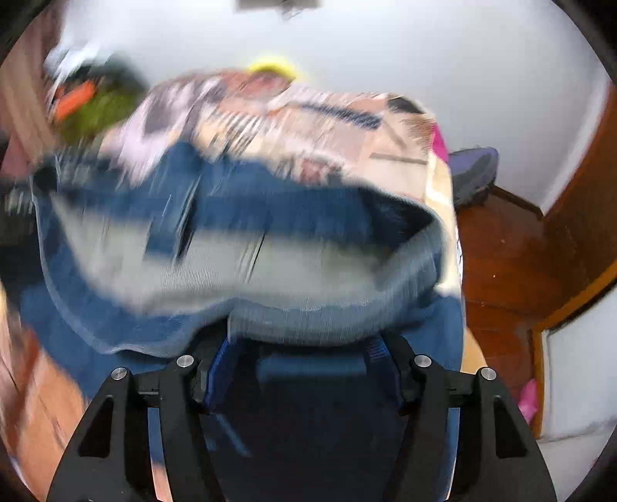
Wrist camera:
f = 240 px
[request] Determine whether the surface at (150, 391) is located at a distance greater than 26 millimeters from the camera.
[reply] yes
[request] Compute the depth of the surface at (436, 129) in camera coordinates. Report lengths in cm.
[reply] Depth: 44.8 centimeters.
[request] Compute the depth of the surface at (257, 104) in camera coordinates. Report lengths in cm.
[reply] About 45.5 centimeters from the camera.
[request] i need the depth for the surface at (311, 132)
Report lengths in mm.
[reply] Its depth is about 423 millimeters.
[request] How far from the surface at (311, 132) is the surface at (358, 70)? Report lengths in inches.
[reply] approx 33.4 inches
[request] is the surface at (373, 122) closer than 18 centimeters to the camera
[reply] no
